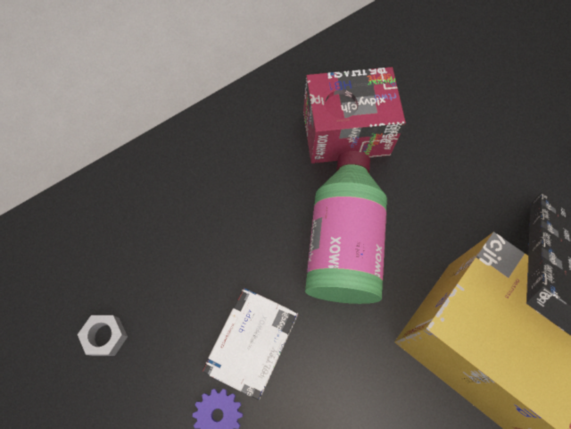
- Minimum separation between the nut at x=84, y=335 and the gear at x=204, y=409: 3.3 inches
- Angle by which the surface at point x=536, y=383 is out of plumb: 90°
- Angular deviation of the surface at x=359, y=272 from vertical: 75°
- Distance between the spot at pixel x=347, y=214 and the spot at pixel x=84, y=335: 9.6 inches
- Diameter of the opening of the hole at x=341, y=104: 1.2 inches
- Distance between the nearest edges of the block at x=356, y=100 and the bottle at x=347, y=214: 0.5 inches
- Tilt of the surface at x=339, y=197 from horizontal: 24°
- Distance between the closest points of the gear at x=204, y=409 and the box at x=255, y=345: 0.2 inches
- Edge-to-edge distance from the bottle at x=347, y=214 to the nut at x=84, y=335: 6.3 inches
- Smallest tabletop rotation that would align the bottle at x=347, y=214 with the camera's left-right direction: 83°
